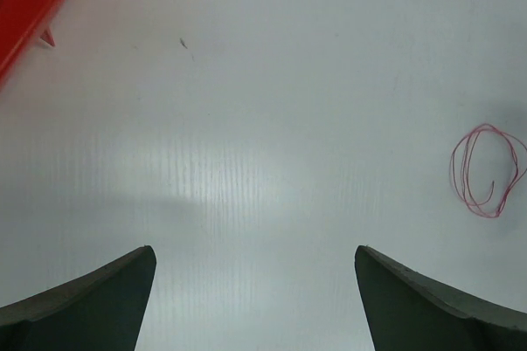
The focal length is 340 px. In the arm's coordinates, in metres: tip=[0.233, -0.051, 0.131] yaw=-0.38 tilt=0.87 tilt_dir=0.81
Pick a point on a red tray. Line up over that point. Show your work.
Red tray: at (9, 25)
Going straight down, the gripper lands at: (191, 222)
Offset right in the image ≈ -0.092 m
Offset up in the image ≈ 0.096 m
Image right, in the arm's axes = (cos(yaw), sin(yaw)) = (cos(-0.38), sin(-0.38)) = (0.929, -0.371)
Image up, in the arm's axes = (-sin(yaw), cos(yaw)) = (0.371, 0.929)
Move = offset right × image right + offset up × image up = -0.092 × (0.929, -0.371) + 0.096 × (0.371, 0.929) = (-0.050, 0.123) m
Goal = tip + move = (0.233, -0.051) + (-0.050, 0.123) = (0.183, 0.072) m
Length of the move = √((-0.050)² + 0.123²) = 0.133 m
Lined up to begin with (within 0.02 m)? 0.133 ≥ 0.02, so no
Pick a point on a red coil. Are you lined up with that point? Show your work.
Red coil: at (461, 183)
Going straight down, the gripper lands at: (191, 222)
Offset right in the image ≈ 0.304 m
Offset up in the image ≈ 0.028 m
Image right, in the arm's axes = (cos(yaw), sin(yaw)) = (cos(-0.38), sin(-0.38)) = (0.929, -0.371)
Image up, in the arm's axes = (-sin(yaw), cos(yaw)) = (0.371, 0.929)
Move = offset right × image right + offset up × image up = 0.304 × (0.929, -0.371) + 0.028 × (0.371, 0.929) = (0.293, -0.087) m
Goal = tip + move = (0.233, -0.051) + (0.293, -0.087) = (0.526, -0.138) m
Length of the move = √(0.293² + (-0.087)²) = 0.306 m
Lined up (within 0.02 m)? 0.306 ≥ 0.02, so no
